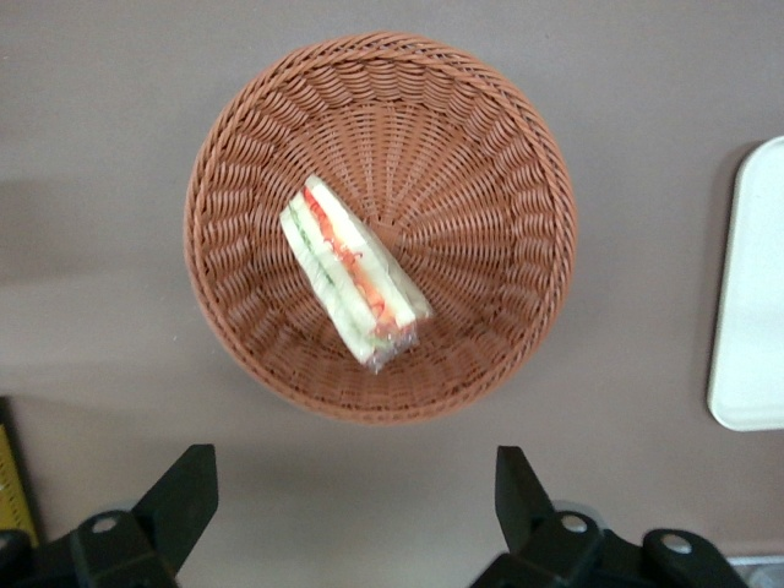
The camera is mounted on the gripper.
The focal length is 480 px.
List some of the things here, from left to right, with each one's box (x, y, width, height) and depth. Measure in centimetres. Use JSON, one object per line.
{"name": "brown wicker basket", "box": [185, 33, 391, 391], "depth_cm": 37.7}
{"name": "wrapped sandwich", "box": [281, 175, 151, 197], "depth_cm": 30.2}
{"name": "white plastic tray", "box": [708, 137, 76, 293], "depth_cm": 44.5}

